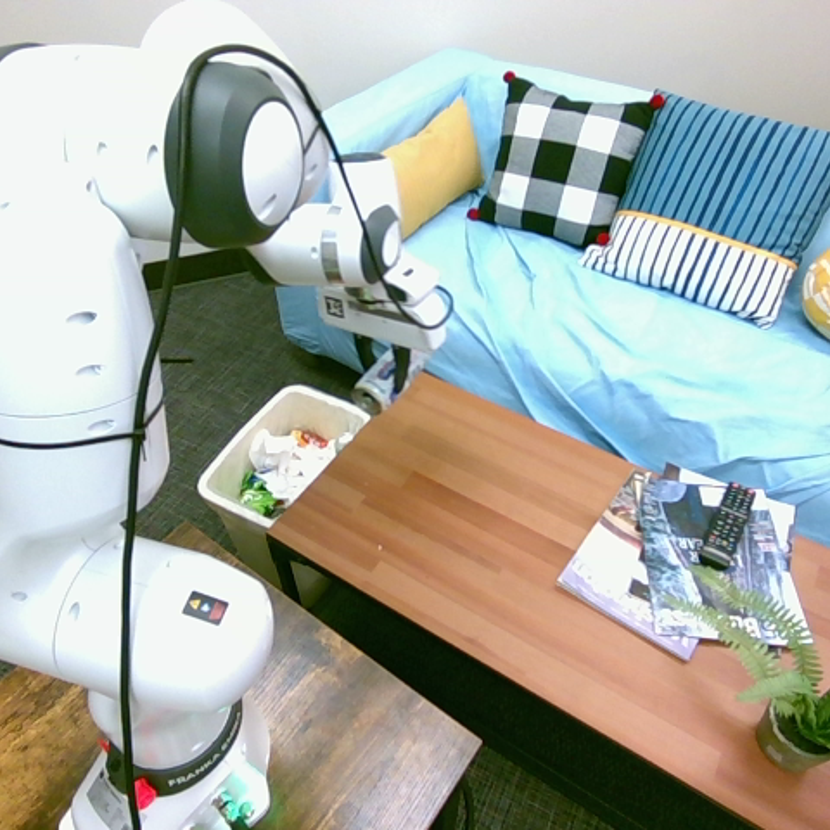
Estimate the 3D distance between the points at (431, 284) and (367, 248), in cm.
15.3
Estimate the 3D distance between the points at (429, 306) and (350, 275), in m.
0.150
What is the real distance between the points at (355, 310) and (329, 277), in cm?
17.6
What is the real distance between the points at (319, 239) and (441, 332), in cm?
23.4
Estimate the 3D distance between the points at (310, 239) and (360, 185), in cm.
9.0
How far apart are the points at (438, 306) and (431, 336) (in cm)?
4.0
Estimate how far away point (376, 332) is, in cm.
98.1
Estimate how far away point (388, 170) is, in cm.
84.3
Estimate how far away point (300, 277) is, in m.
0.813
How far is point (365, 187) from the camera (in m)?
0.808
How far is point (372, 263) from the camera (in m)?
0.788
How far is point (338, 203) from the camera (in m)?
0.798
